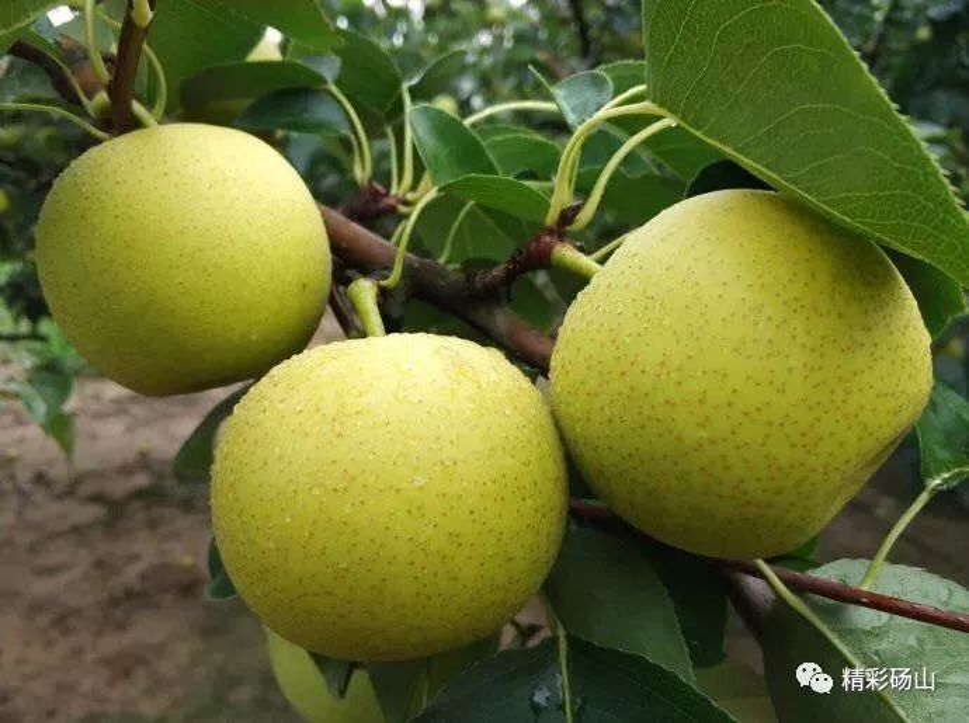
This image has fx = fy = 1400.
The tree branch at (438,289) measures one centimetre across.
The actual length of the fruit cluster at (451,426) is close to nineteen centimetres.
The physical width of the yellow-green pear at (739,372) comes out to eight centimetres.
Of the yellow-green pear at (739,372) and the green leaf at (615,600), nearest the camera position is the yellow-green pear.
